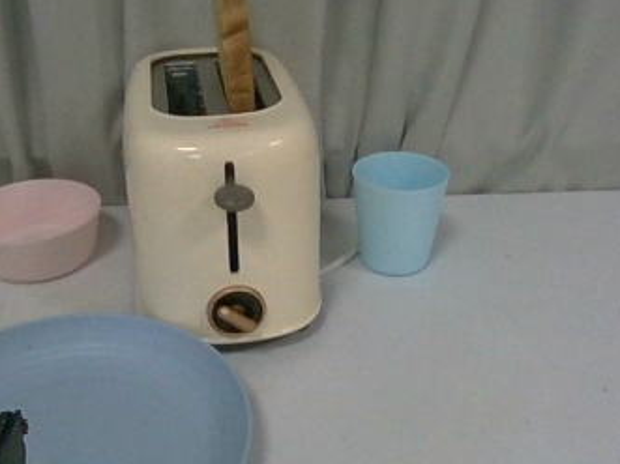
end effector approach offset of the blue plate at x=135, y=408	28.7cm.
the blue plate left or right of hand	Left.
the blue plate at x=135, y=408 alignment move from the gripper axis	Left: 7.5cm / down: 25.9cm.
